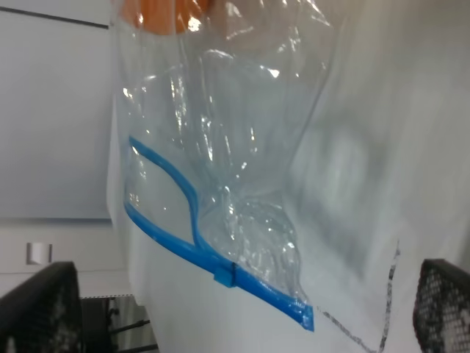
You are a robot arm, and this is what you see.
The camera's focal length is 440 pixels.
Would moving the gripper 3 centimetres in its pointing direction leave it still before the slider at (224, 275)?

Yes.

